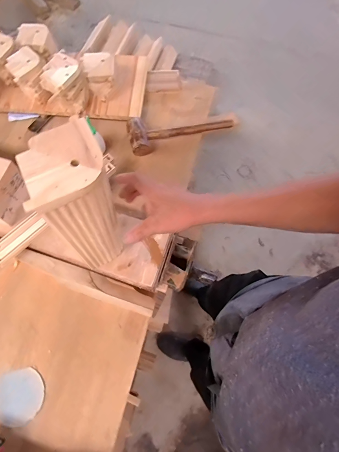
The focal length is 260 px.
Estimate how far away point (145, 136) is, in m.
0.78
